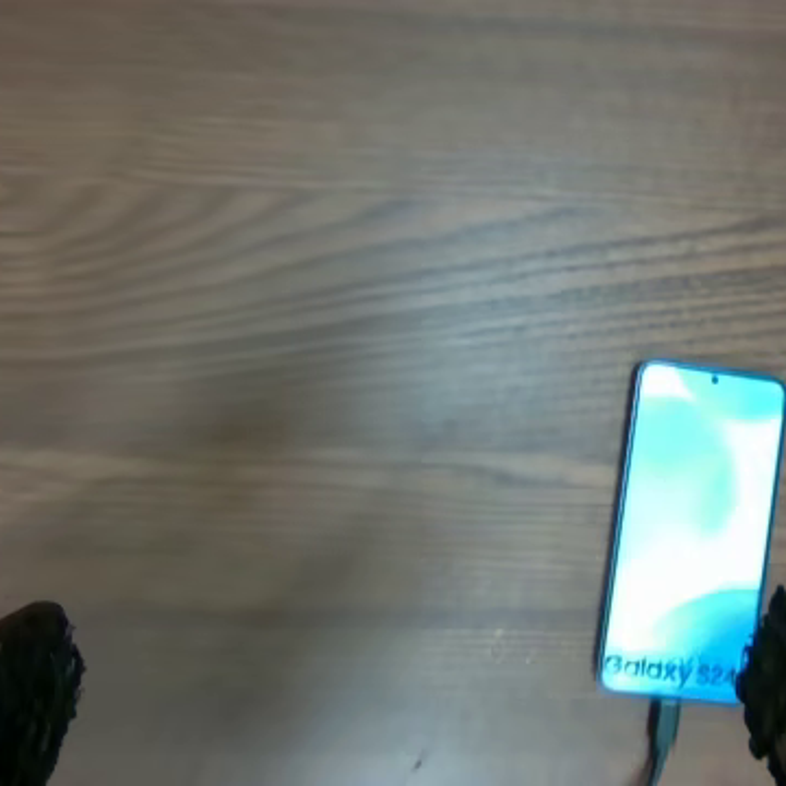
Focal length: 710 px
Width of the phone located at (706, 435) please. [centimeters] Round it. The phone located at (706, 435) measures 8 centimetres across.
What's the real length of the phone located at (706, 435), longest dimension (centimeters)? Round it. Measured along its longest side, the phone located at (706, 435) is about 16 centimetres.
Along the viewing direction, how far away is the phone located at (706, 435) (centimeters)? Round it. In this image, the depth of the phone located at (706, 435) is roughly 34 centimetres.
